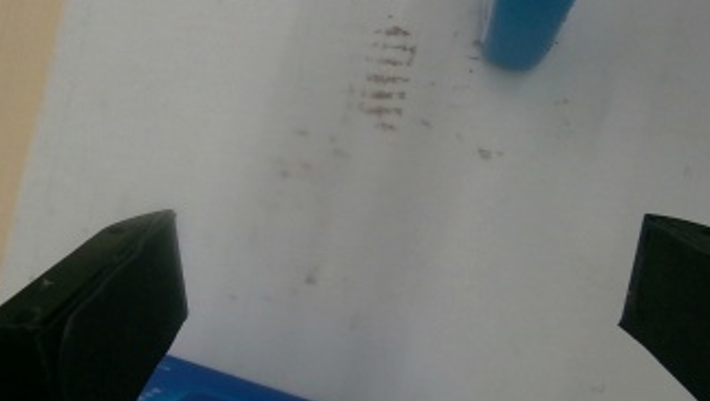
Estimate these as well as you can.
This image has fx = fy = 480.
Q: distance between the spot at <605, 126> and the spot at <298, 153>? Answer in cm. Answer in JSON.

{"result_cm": 20.2}

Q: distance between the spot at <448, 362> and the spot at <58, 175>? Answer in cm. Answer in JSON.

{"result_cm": 32.1}

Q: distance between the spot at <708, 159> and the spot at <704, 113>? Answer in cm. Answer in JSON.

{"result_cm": 2.9}

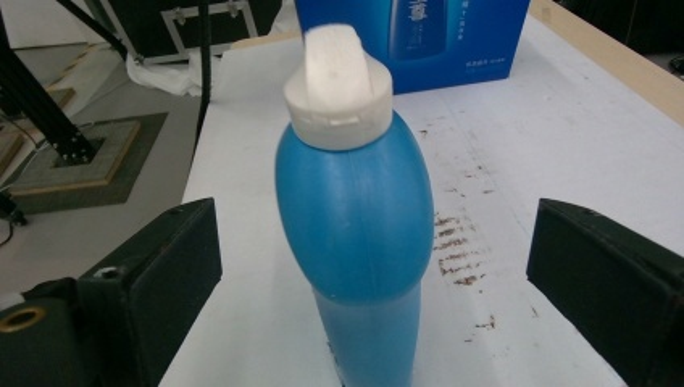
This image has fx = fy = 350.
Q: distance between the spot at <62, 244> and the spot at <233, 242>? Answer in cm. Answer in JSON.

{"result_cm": 124.0}

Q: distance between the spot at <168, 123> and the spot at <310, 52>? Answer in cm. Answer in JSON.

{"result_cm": 174.8}

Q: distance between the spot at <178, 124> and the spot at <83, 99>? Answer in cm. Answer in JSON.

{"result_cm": 73.0}

